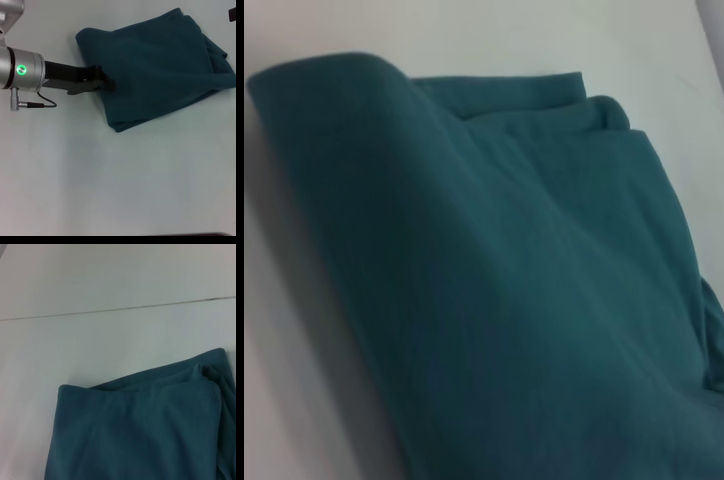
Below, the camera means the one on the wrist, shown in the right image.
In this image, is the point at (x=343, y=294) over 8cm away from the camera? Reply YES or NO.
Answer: YES
